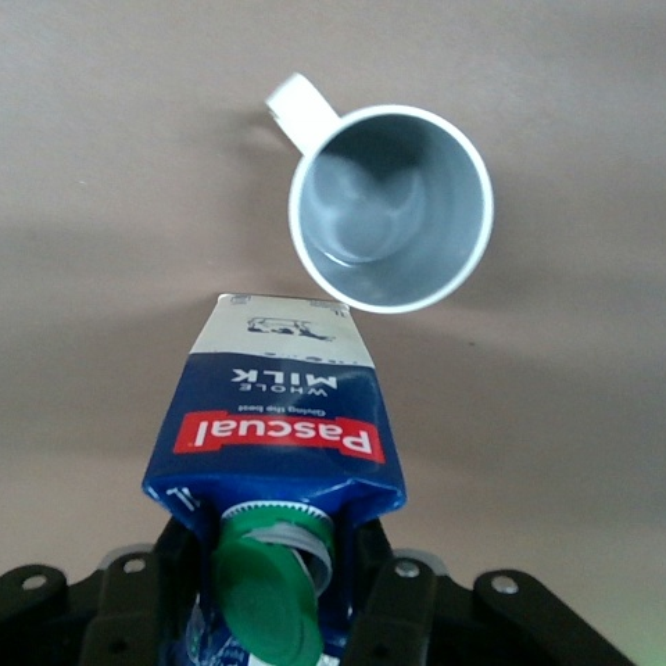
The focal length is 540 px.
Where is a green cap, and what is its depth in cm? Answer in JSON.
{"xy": [267, 597], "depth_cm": 12.3}
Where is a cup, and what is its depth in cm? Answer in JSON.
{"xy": [393, 190], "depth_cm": 29.9}
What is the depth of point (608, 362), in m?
0.34
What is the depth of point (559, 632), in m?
0.10
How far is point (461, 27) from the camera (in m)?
0.28
